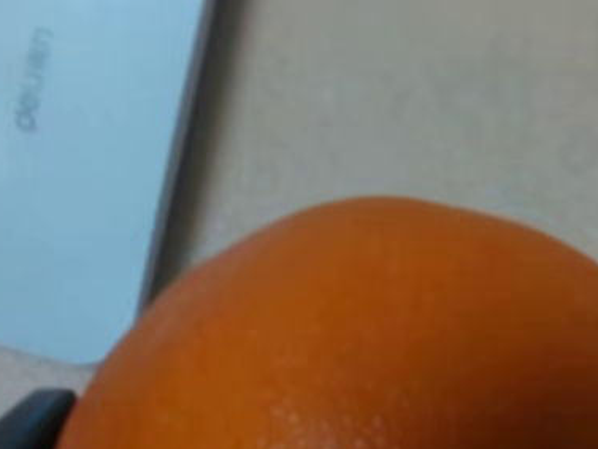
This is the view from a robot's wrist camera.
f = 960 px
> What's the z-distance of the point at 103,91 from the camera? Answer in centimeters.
Roughly 21.4 cm.
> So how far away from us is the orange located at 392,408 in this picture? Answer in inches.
3.2 in.
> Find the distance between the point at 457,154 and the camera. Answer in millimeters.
Roughly 233 mm from the viewpoint.
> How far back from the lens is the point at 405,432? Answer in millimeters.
The depth is 79 mm.
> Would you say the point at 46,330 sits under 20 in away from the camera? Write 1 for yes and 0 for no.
1
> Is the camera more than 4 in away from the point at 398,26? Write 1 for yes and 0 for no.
1
